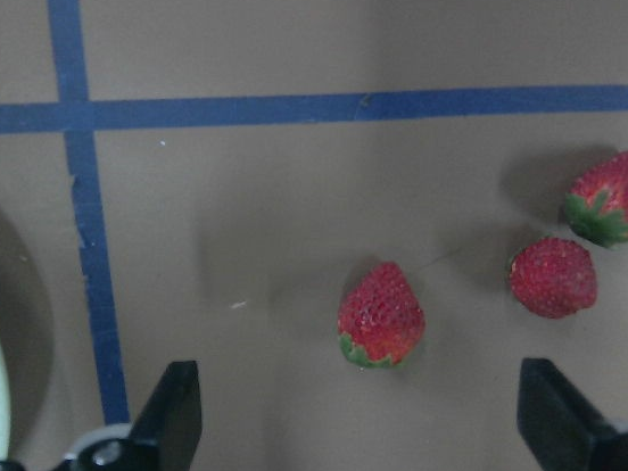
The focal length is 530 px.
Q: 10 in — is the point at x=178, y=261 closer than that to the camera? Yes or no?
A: Yes.
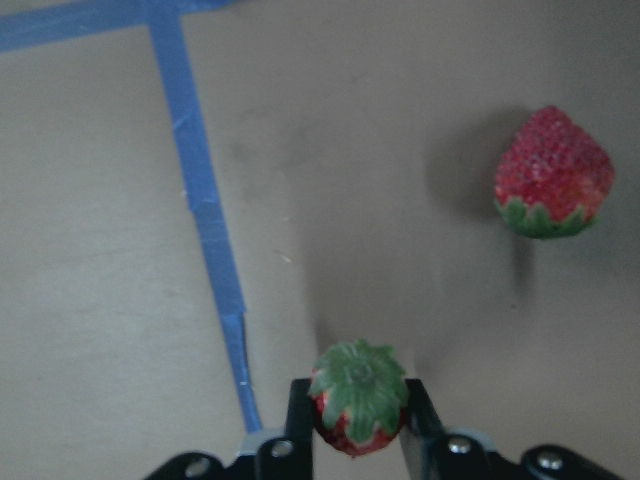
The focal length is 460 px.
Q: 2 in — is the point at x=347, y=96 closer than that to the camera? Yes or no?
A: No.
